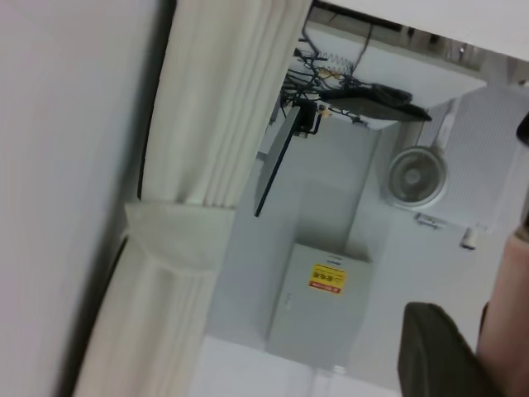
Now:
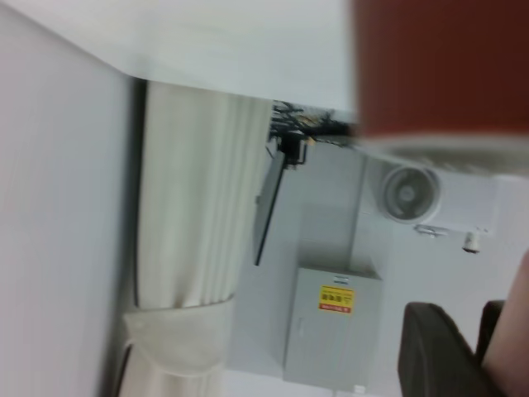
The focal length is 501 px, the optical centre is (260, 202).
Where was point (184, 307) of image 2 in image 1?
[187, 203]
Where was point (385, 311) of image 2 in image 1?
[374, 297]
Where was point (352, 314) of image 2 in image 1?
[341, 295]
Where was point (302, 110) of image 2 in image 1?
[326, 59]
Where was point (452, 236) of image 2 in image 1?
[451, 230]
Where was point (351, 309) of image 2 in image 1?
[341, 290]
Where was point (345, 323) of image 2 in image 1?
[333, 304]
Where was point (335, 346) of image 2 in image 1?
[320, 326]
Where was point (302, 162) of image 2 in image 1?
[314, 132]
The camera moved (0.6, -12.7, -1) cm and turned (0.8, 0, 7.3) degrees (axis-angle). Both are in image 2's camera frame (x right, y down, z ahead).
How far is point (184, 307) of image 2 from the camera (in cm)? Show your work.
Match in image 1: (187, 203)
Lens distortion: small
With the camera's turn undone = (187, 203) rotated by (-0.8, 0, -7.3) degrees = (188, 219)
Parallax in y = 219 − 307 = -88 px
Pixels from centre = 219 − 202 = 17 px
Depth = (focal length × move down − pixels from centre × move ahead) ÷ parallax = (501 × (-12.7) − 17 × (-1)) ÷ (-88) = (-6362.7 − (-17)) ÷ (-88) = -6345.7 ÷ (-88) = 72.1 cm
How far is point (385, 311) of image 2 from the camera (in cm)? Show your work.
Match in image 1: (374, 297)
Lens distortion: small
With the camera's turn undone = (374, 297) rotated by (-0.8, 0, -7.3) degrees = (386, 289)
Parallax in y = 289 − 311 = -22 px
Pixels from centre = 289 − 202 = 87 px
Depth = (focal length × move down − pixels from centre × move ahead) ÷ parallax = (501 × (-12.7) − 87 × (-1)) ÷ (-22) = (-6362.7 − (-87)) ÷ (-22) = -6275.7 ÷ (-22) = 285.3 cm
